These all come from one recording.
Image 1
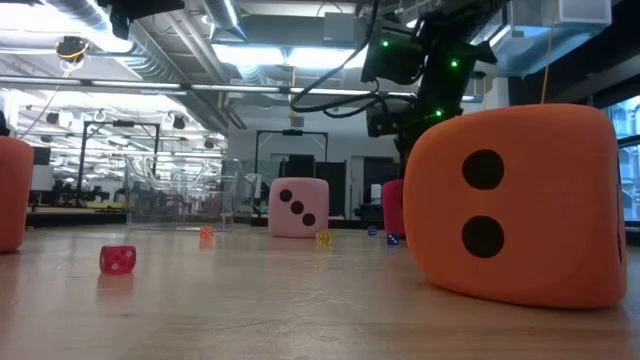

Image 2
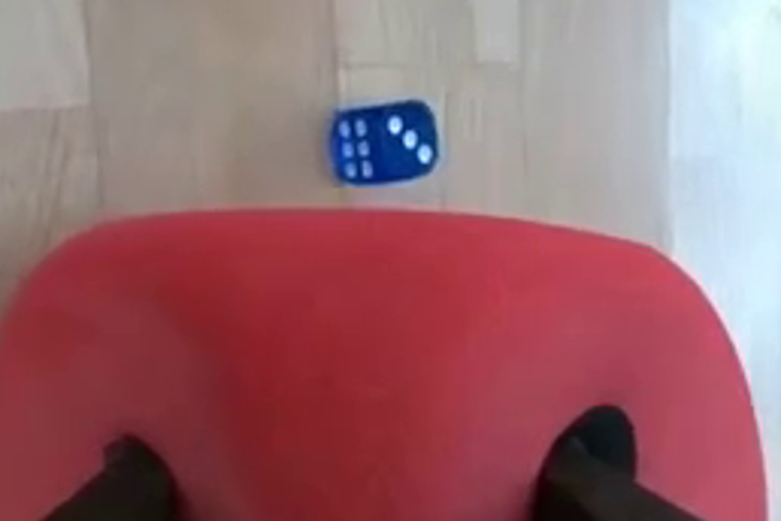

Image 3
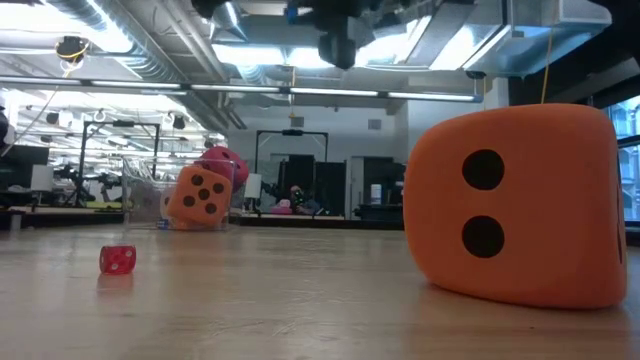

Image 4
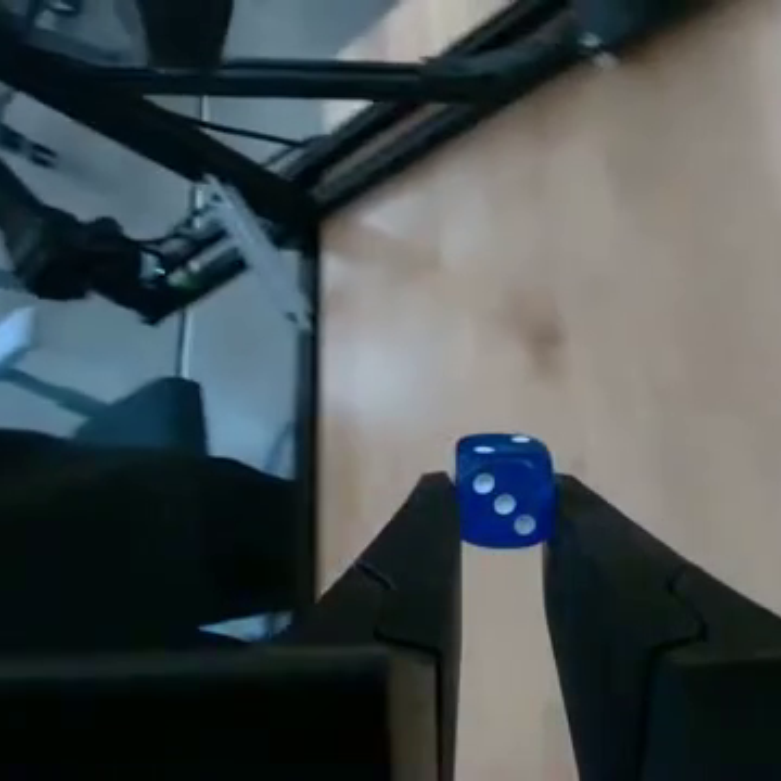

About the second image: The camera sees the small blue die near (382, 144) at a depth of 6 inches.
